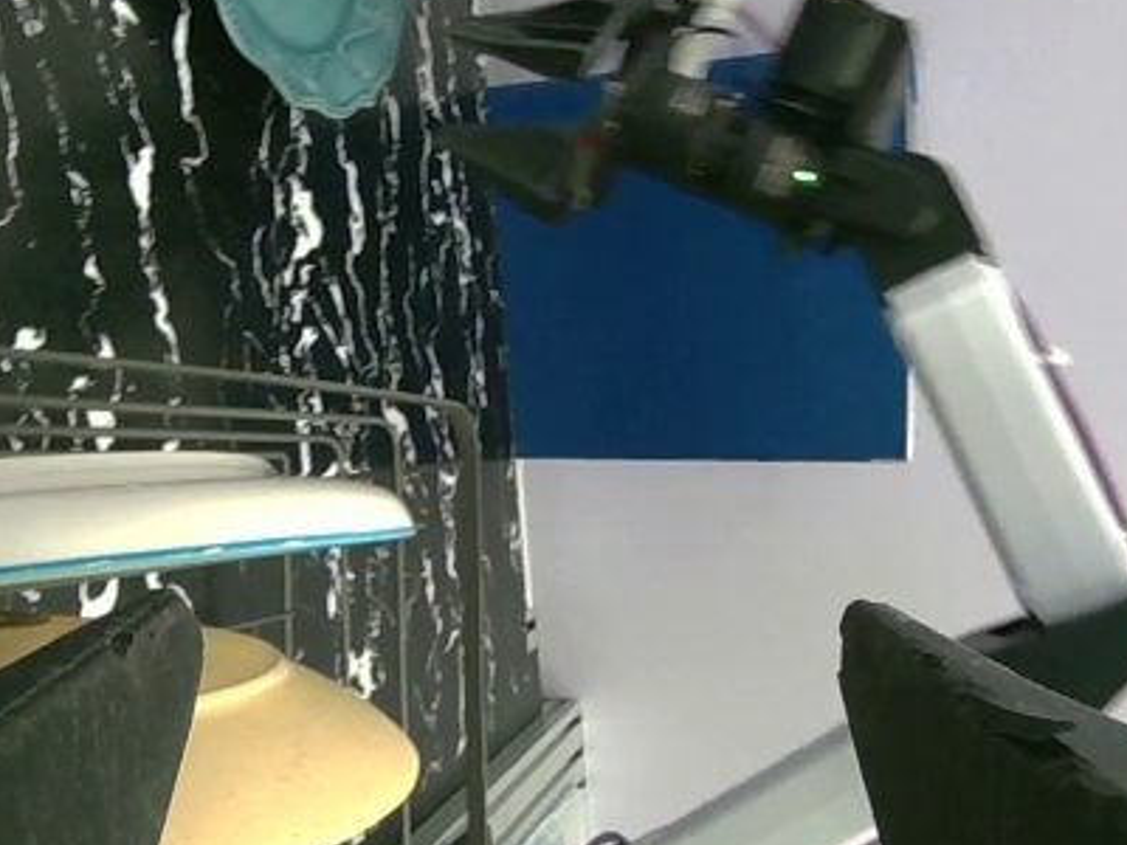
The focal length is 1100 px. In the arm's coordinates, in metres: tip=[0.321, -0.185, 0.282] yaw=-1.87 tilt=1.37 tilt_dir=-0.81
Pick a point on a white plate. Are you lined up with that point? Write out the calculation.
White plate: pixel (40, 536)
Where the gripper would land if lowered straight down: (42, 604)
Error right in the image ≈ -0.002 m
Error up in the image ≈ 0.011 m
Image right, in the arm's axes = (cos(yaw), sin(yaw)) = (cos(-1.87), sin(-1.87)) = (-0.295, -0.956)
Image up, in the arm's axes = (-sin(yaw), cos(yaw)) = (0.956, -0.295)
Move = error right · image right + error up · image up = -0.002 · (-0.295, -0.956) + 0.011 · (0.956, -0.295) = (0.011, -0.001) m
Goal = tip + move = (0.321, -0.185) + (0.011, -0.001) = (0.332, -0.186) m
Distance to move = √(0.011² + (-0.001)²) = 0.011 m
Lined up (within 0.02 m)? 0.011 < 0.02, so yes
